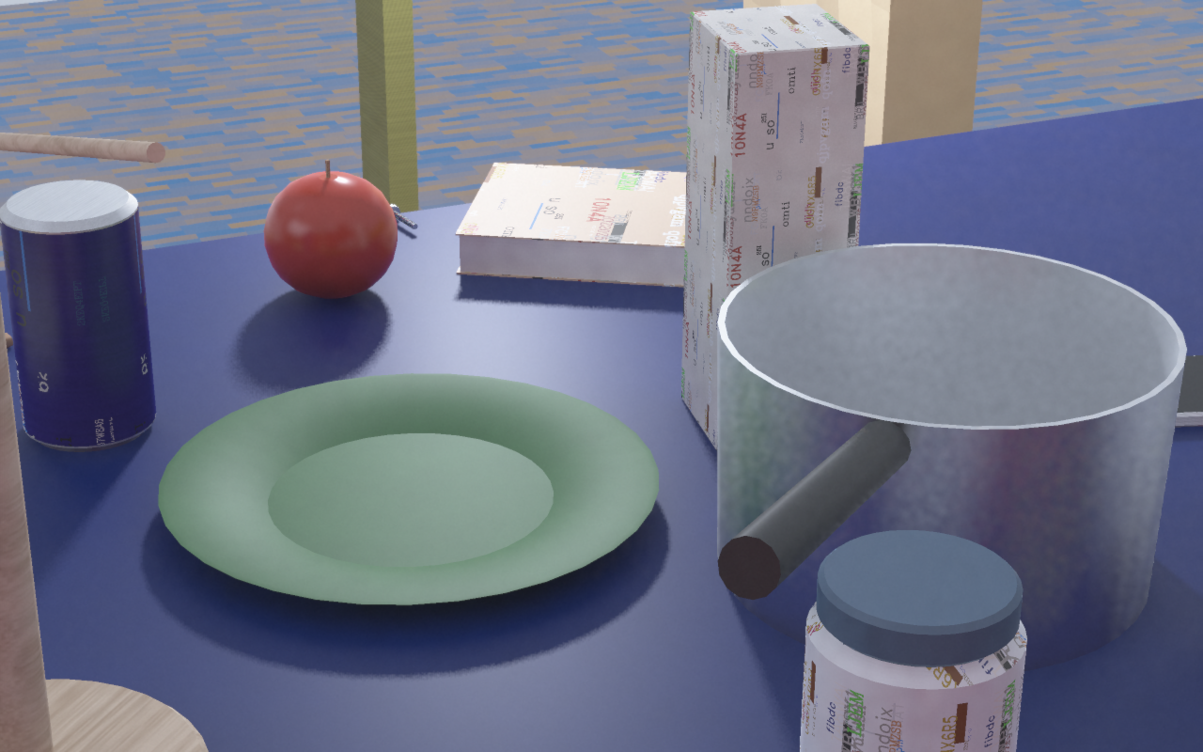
Prompt: What depth would a depth sensor at the camera report for the pot at (949,479)? Reply in plain English.
Response: It's roughly 879 millimeters from the lens.

Prompt: Tell which is farther away: point (255,573) or the book at (576,225). Reply in plain English.
Response: I'd go with the book at (576,225).

Prompt: Guess how far the box at (764,162) is from the lens. Reply in plain English.
Response: Close to 1035 millimeters.

Prompt: Camera distance of the jar at (913,648)? Reply in plain English.
Response: About 688 millimeters.

Prompt: Tell me: point (751,417) or point (96,489), which is nearer the camera? Reply in plain English.
Response: Pretty sure it's point (751,417).

Prompt: What's the depth to point (1042,435)? Reply in plain English.
Response: Somewhere near 872 millimeters.

Prompt: Point (826,685) and point (933,231): which of them is farther from the lens? Reply in plain English.
Response: That's point (933,231).

